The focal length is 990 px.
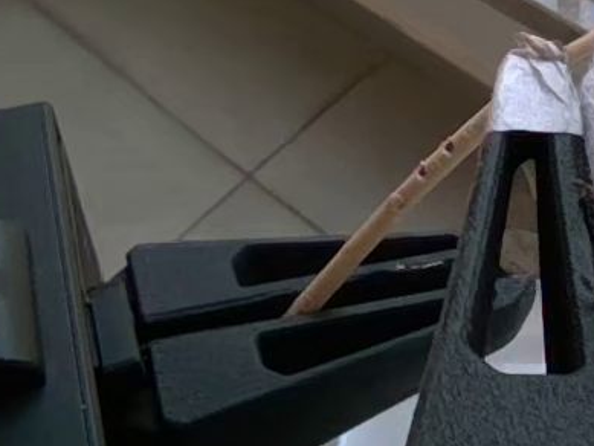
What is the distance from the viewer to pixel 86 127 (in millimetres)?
1369

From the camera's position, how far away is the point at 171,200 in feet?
4.195

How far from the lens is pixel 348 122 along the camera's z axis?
50.86 inches

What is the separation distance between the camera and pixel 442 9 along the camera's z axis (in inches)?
45.41

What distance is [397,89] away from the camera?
1303 mm

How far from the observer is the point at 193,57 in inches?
55.33
